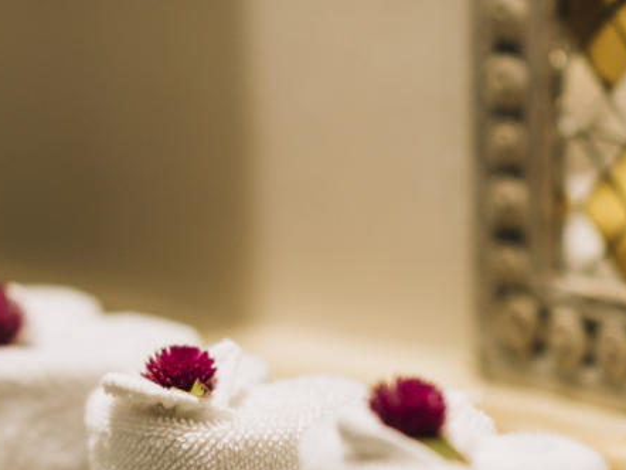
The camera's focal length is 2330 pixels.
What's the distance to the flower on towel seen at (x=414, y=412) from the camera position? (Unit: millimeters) Estimated at 658 millimeters.
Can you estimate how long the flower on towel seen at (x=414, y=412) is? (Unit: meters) Roughly 0.033 meters.
